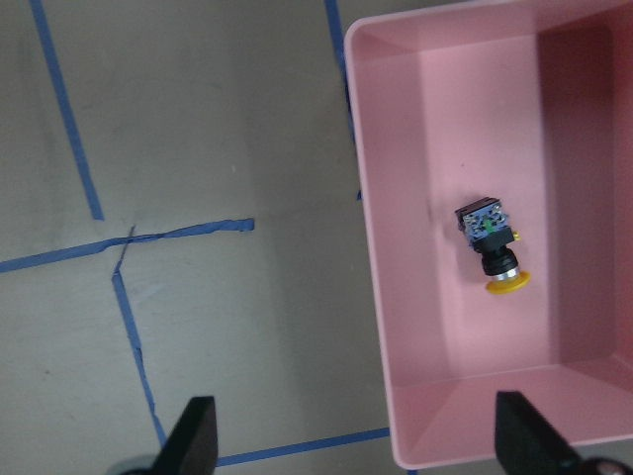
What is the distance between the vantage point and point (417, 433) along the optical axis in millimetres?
370

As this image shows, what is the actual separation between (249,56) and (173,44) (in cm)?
6.3

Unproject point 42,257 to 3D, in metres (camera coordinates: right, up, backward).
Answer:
(-0.249, -0.017, -0.413)

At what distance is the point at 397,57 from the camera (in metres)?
0.375

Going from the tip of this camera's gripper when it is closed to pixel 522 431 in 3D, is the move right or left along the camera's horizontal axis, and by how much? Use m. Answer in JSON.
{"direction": "right", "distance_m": 0.044}

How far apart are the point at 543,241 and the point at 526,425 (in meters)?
0.323

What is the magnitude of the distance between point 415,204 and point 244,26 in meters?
0.205

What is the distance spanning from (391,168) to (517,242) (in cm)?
13.2

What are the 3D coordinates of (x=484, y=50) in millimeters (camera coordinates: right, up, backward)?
(136, 154, -375)

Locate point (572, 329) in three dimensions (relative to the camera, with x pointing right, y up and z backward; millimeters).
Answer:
(236, -83, -425)

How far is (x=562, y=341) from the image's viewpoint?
0.427 meters

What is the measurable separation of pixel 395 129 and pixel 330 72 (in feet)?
0.232

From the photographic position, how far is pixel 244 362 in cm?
43.4

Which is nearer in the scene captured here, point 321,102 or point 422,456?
point 422,456

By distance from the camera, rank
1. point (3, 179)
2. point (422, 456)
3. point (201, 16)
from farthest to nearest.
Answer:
point (3, 179) → point (201, 16) → point (422, 456)

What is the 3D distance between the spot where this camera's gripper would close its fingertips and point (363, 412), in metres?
0.305

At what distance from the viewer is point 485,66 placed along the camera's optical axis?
377 mm

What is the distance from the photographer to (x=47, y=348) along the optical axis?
0.432 metres

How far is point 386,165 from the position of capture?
39.3cm

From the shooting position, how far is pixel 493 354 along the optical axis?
1.408ft

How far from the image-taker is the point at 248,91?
1.259ft

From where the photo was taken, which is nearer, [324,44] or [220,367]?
[324,44]

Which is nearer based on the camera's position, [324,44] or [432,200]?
[324,44]

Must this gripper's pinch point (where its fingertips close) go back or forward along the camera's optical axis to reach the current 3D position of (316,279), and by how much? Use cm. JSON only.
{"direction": "forward", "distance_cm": 25.6}

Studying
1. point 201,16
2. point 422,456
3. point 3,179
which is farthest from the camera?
point 3,179

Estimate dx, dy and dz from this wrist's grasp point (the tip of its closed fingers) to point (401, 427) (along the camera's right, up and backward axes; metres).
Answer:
(0.054, -0.093, -0.206)

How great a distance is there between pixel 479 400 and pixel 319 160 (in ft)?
0.826
